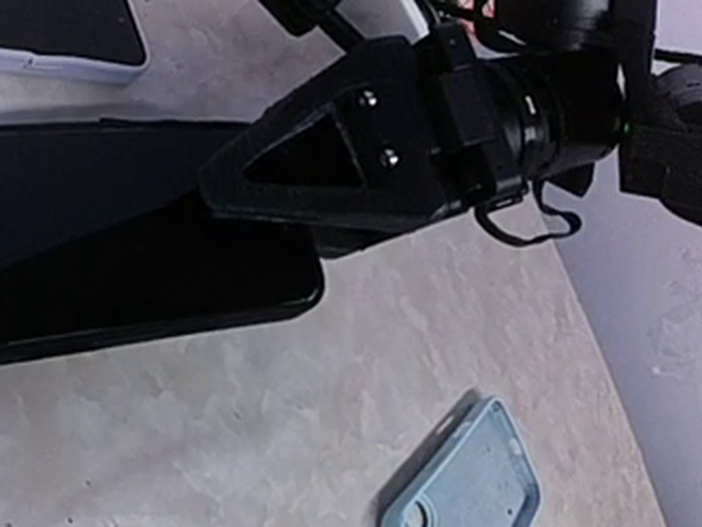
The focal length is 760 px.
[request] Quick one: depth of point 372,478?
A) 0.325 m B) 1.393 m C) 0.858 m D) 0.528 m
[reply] A) 0.325 m
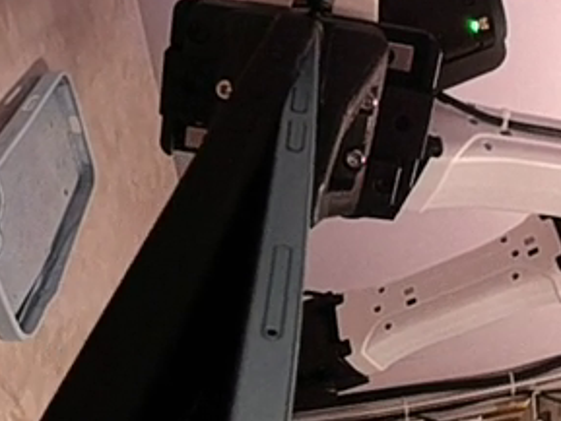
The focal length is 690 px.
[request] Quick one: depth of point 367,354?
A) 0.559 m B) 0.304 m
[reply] A) 0.559 m
